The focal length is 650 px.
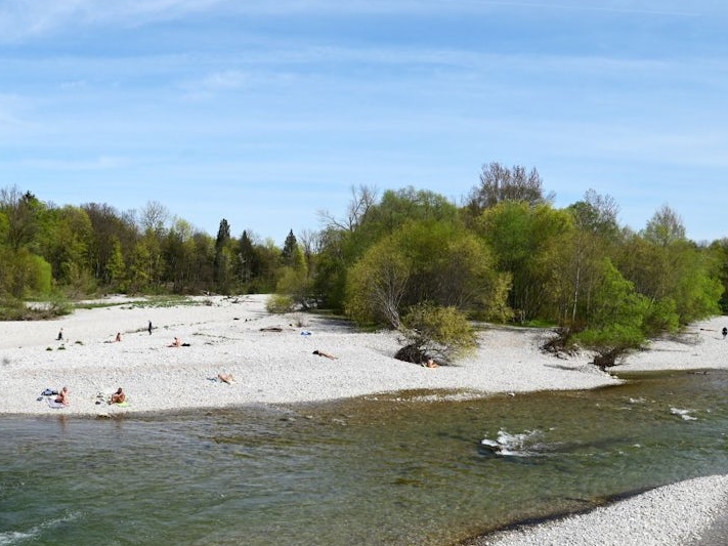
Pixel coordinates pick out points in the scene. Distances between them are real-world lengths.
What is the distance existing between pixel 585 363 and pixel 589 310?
854 cm

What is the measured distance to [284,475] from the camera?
19245mm

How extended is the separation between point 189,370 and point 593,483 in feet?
67.8

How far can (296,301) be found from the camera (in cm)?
7144

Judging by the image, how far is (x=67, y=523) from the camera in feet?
48.8

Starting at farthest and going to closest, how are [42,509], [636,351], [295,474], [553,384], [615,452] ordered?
[636,351], [553,384], [615,452], [295,474], [42,509]

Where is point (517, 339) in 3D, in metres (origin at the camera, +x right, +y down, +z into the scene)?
(11.77, 5.16, 51.89)

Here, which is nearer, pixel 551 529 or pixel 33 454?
pixel 551 529

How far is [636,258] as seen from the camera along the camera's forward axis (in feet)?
203

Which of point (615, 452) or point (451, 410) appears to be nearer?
point (615, 452)

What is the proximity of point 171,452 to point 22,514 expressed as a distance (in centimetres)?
610

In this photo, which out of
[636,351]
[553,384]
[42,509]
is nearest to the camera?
[42,509]

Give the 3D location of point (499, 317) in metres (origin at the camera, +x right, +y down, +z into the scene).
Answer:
(11.72, 3.87, 58.63)

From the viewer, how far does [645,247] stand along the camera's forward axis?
63.1m

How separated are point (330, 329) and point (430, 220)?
13534 millimetres

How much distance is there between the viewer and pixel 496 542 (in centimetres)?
1499

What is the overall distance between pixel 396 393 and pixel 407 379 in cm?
279

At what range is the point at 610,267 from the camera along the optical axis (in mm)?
52622

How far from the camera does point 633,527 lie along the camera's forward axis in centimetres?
1608

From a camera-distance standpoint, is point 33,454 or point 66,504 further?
point 33,454

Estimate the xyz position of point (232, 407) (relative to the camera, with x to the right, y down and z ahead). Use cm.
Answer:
(-577, 590, 2838)

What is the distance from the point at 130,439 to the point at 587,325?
37318 millimetres

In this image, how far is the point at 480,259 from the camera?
175ft
